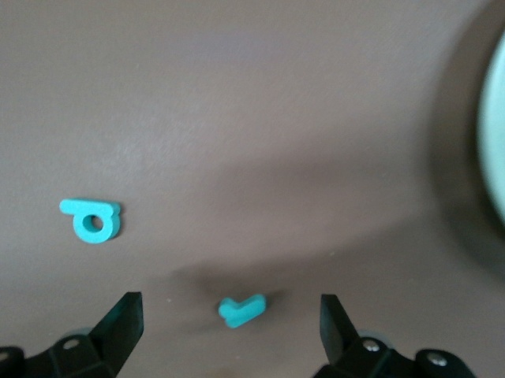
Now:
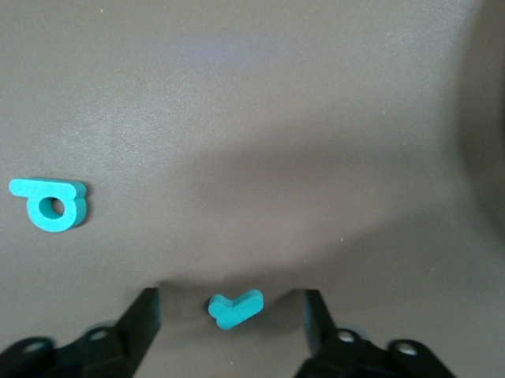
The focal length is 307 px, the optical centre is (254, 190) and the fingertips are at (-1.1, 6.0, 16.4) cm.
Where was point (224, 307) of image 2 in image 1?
[232, 309]
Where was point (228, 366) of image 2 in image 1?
[234, 360]
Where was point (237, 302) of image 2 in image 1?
[243, 304]
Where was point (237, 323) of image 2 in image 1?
[242, 322]
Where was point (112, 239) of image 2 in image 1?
[140, 249]
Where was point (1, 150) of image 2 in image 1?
[53, 174]
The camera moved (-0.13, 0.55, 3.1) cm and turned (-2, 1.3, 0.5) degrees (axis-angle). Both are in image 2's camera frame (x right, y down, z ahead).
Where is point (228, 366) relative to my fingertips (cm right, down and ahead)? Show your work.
Same point in image 1: (234, 360)
Lens distortion: small
Corrected for the turn = (234, 360) rotated by (2, -1.3, -0.5) degrees = (229, 347)
Disparity in y = 347 − 366 = -19 px
Pixels from centre = 347 − 190 = 157 px
Depth = (focal length × move down − pixels from centre × move ahead) / disparity = (307 × 0.55 − 157 × 3.1) / (-19) = (168.85 − 486.7) / (-19) = -317.85 / (-19) = 16.7 cm
Right of the camera = (x − centre x) × depth / focal length = (228 − 254) × 16.7 / 307 = -1.4 cm
Down from the camera = (y − centre y) × depth / focal length = (366 − 190) × 16.7 / 307 = 9.6 cm
From the fingertips = (right, down, depth) − fingertips = (-1.4, 9.6, 16.7) − (-1.1, 6.0, 16.4) = (-0.3, 3.6, 0.3) cm
Is that point where the fingertips would close? no
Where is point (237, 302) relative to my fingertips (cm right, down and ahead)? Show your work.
Same point in image 1: (243, 304)
Lens distortion: small
Corrected for the turn = (243, 304) rotated by (2, -1.3, -0.5) degrees = (237, 292)
Disparity in y = 292 − 302 = -10 px
Pixels from centre = 292 − 190 = 102 px
Depth = (focal length × move down − pixels from centre × move ahead) / disparity = (307 × 0.55 − 102 × 3.1) / (-10) = (168.85 − 316.2) / (-10) = -147.35 / (-10) = 14.7 cm
Right of the camera = (x − centre x) × depth / focal length = (237 − 254) × 14.7 / 307 = -0.8 cm
Down from the camera = (y − centre y) × depth / focal length = (302 − 190) × 14.7 / 307 = 5.4 cm
From the fingertips = (right, down, depth) − fingertips = (-0.8, 5.4, 14.7) − (-1.1, 6.0, 16.4) = (0.3, -0.6, -1.7) cm
Is that point where the fingertips would close? yes
